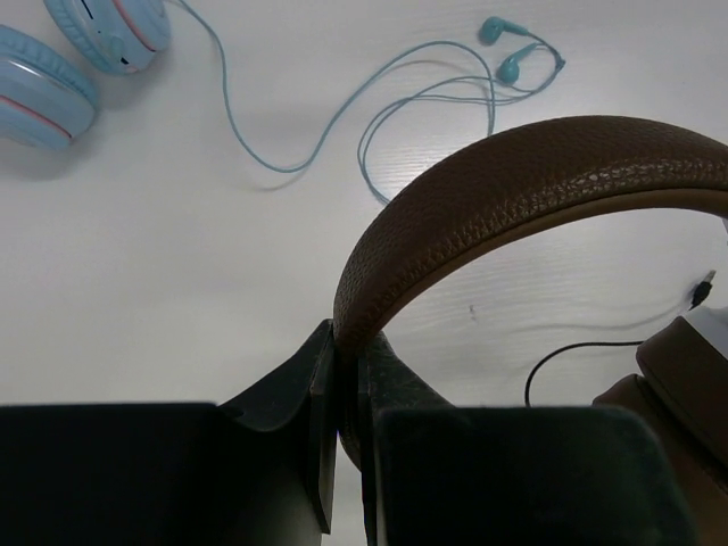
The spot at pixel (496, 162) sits 10.4 cm from the camera.
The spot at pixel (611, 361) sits 32.7 cm from the camera.
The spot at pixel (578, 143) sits 9.7 cm from the camera.
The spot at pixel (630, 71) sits 34.2 cm from the camera.
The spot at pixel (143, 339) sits 32.2 cm from the camera.
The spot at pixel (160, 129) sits 33.2 cm from the camera.
